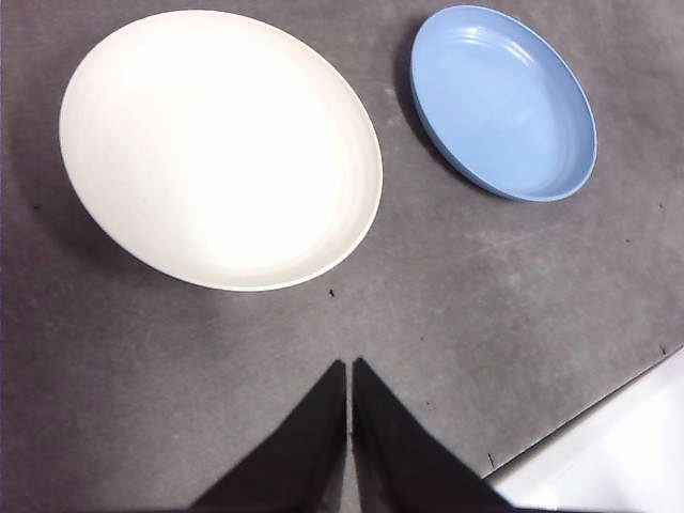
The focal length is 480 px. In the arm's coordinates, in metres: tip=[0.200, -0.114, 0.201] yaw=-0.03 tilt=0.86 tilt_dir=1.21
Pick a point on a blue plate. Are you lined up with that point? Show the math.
Blue plate: at (504, 109)
Where the gripper would land if lowered straight down: (240, 437)
Gap right in the picture ≈ 0.220 m
Gap up in the picture ≈ 0.297 m
Picture right, in the arm's axes = (cos(yaw), sin(yaw)) = (cos(-0.03), sin(-0.03)) = (1.000, -0.030)
Picture up, in the arm's axes = (-sin(yaw), cos(yaw)) = (0.030, 1.000)
Move = gap right × picture right + gap up × picture up = 0.220 × (1.000, -0.030) + 0.297 × (0.030, 1.000) = (0.229, 0.290) m
Target = tip + move = (0.200, -0.114) + (0.229, 0.290) = (0.429, 0.176) m
Length of the move = √(0.229² + 0.290²) = 0.370 m
Lined up (within 0.02 m)? 0.370 ≥ 0.02, so no
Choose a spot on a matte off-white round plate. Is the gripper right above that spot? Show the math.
Matte off-white round plate: at (221, 150)
Where the gripper would land if lowered straight down: (240, 437)
Gap right in the picture ≈ -0.031 m
Gap up in the picture ≈ 0.182 m
Picture right, in the arm's axes = (cos(yaw), sin(yaw)) = (cos(-0.03), sin(-0.03)) = (1.000, -0.030)
Picture up, in the arm's axes = (-sin(yaw), cos(yaw)) = (0.030, 1.000)
Move = gap right × picture right + gap up × picture up = -0.031 × (1.000, -0.030) + 0.182 × (0.030, 1.000) = (-0.026, 0.183) m
Target = tip + move = (0.200, -0.114) + (-0.026, 0.183) = (0.174, 0.069) m
Length of the move = √((-0.026)² + 0.183²) = 0.185 m
Lined up (within 0.02 m)? 0.185 ≥ 0.02, so no
